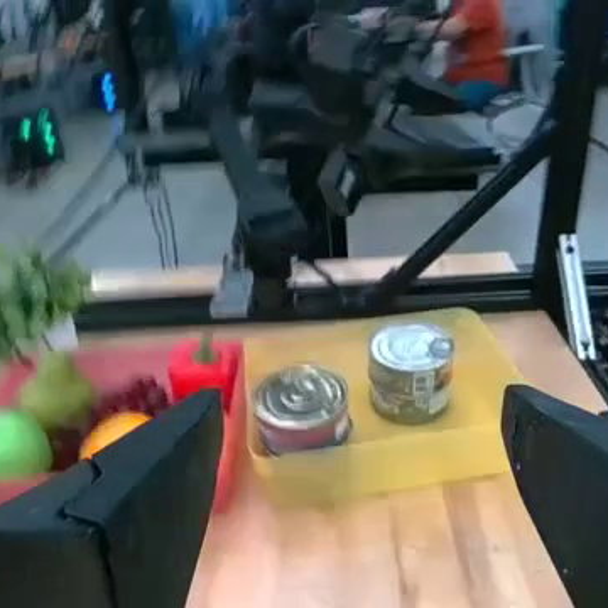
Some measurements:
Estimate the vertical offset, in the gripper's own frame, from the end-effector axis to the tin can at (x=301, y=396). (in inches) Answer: down 6.8 inches
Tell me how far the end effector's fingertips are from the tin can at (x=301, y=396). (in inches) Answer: 14.2 inches
